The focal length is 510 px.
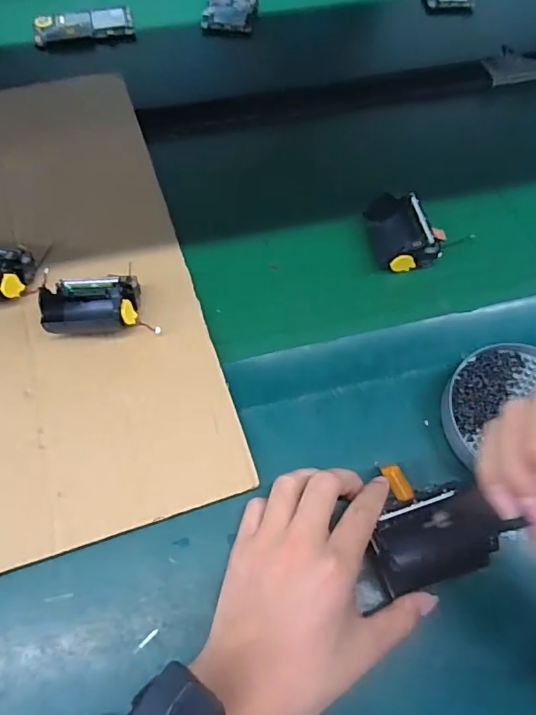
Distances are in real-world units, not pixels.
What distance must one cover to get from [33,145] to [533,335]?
0.531 m

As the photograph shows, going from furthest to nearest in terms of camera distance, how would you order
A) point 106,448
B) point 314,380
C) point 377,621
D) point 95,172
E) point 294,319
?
point 95,172 → point 294,319 → point 314,380 → point 106,448 → point 377,621

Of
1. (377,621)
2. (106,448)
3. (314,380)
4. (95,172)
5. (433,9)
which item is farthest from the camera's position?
(433,9)

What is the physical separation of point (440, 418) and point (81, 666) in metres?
0.299

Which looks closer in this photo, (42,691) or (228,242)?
(42,691)

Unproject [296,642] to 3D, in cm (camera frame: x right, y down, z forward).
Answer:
(1.5, 15.5, 27.8)

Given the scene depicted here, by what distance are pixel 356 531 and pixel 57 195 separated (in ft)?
1.404

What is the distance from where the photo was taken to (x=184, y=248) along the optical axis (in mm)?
478

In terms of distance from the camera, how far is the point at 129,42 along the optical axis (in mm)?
643

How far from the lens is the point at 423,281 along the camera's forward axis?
1.592 feet

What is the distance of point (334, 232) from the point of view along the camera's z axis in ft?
1.677

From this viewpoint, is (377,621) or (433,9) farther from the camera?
(433,9)

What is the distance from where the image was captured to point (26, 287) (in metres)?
0.435

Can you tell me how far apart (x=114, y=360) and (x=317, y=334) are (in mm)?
174

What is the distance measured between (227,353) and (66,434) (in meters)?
0.140

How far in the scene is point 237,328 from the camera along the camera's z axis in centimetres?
44.1

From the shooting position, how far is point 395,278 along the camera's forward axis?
48.9 cm

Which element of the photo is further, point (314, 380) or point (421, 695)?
point (314, 380)

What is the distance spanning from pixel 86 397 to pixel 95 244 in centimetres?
16.1

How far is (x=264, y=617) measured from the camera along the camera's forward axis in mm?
289

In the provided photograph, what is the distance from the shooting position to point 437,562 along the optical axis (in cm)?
34.5

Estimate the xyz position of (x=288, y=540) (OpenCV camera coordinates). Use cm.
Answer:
(1.2, 11.2, 31.2)

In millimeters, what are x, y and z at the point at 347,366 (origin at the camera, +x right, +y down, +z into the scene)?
(65, 8, 424)
